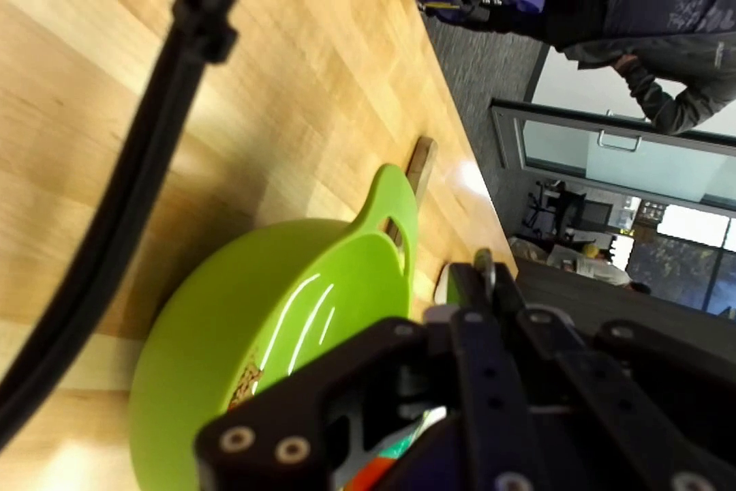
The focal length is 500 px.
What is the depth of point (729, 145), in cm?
292.7
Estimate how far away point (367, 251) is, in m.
0.30
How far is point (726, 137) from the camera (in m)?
2.93
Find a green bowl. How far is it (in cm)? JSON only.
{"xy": [304, 260], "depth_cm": 21.9}
